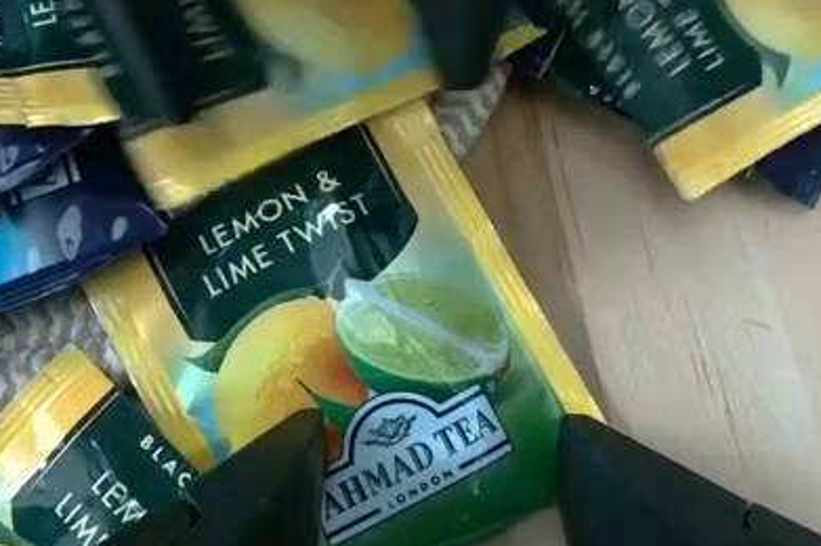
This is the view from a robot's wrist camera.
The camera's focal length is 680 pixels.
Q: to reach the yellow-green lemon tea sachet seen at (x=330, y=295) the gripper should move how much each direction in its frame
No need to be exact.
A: Left 2 centimetres, up 2 centimetres, forward 1 centimetre.
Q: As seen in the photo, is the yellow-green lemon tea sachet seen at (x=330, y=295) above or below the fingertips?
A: In the photo, the yellow-green lemon tea sachet seen at (x=330, y=295) is above the fingertips.
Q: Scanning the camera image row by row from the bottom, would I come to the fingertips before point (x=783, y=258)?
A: Yes.
